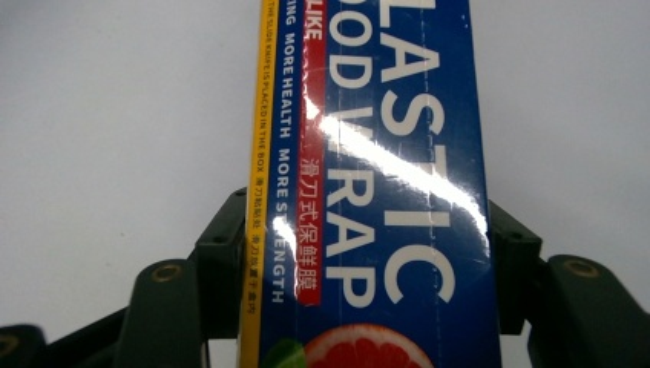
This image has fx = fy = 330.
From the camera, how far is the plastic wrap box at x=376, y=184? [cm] About 6.1 cm from the camera.
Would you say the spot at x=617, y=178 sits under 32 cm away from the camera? yes
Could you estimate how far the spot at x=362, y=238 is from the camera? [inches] Somewhere near 2.3 in.
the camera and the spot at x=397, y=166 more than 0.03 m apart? yes
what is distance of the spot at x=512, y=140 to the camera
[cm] It's about 15.6 cm away.
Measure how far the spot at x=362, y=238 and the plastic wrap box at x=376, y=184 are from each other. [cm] ~1.0 cm
